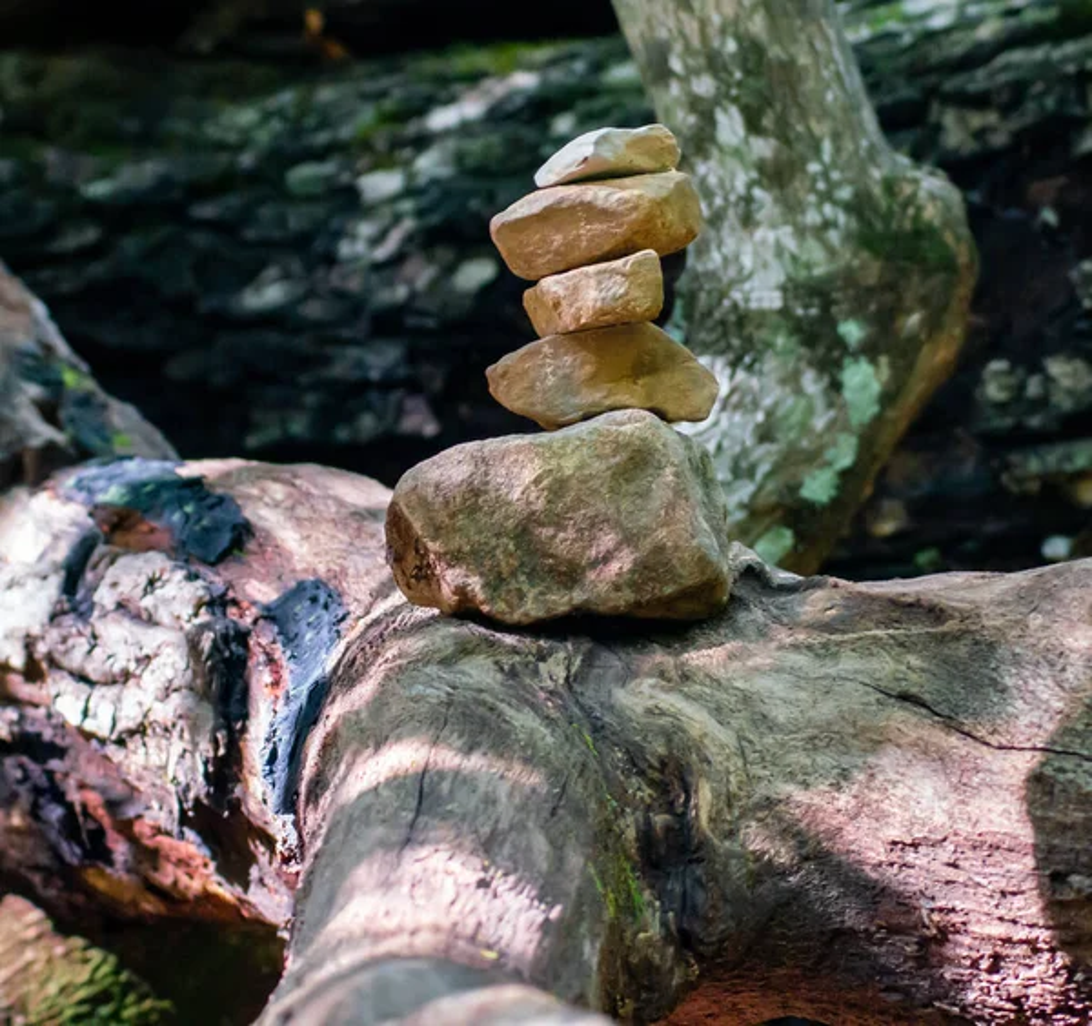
Question: Which of these two is the bigger thing: the small wedge stone seen at 603,377, the top stone seen at 610,155? Reply in plain English.
Answer: The small wedge stone is physically larger.

Question: I'm curious how long the large base stone seen at 565,526 is. Reply in plain English.
Answer: I'd put the large base stone seen at 565,526 at 143 millimetres.

Question: How much distance separates the camera from the top stone seen at 610,155? Reply in plain English.
Answer: The top stone seen at 610,155 sits about 818 millimetres away.

